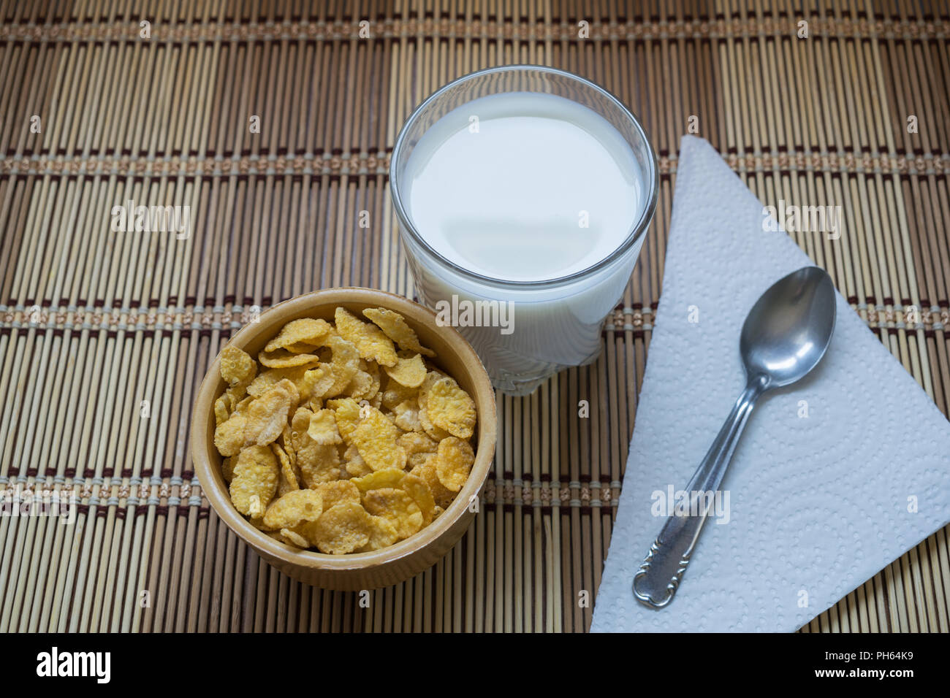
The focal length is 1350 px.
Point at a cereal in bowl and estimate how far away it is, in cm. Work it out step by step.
Position in the image: (342, 433)
Endpoints: (217, 423), (471, 445)
Apparent size = sqrt((471 - 217)^2 + (445 - 423)^2) = 255 px
Physical size ≈ 7.6 cm
Depth = focal length * physical size / apparent size = 1350 * 7.6 / 255 = 40.2 cm
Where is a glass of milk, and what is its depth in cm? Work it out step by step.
Position in the image: (523, 214)
Endpoints: (515, 66), (532, 388)
Apparent size = sqrt((532 - 515)^2 + (388 - 66)^2) = 322 px
Physical size ≈ 10.0 cm
Depth = focal length * physical size / apparent size = 1350 * 10.0 / 322 = 41.9 cm
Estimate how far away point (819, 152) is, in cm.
49.7
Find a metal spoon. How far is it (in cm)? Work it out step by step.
Position in the image: (768, 366)
Endpoints: (645, 603), (819, 270)
Apparent size = sqrt((819 - 645)^2 + (603 - 270)^2) = 376 px
Physical size ≈ 12.7 cm
Depth = focal length * physical size / apparent size = 1350 * 12.7 / 376 = 45.6 cm
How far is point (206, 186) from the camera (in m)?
0.493
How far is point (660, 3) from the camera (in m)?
0.520
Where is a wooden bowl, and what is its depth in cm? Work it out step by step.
Position in the image: (402, 550)
Endpoints: (336, 587), (367, 290)
Apparent size = sqrt((367 - 336)^2 + (587 - 290)^2) = 299 px
Physical size ≈ 8.9 cm
Depth = focal length * physical size / apparent size = 1350 * 8.9 / 299 = 40.2 cm
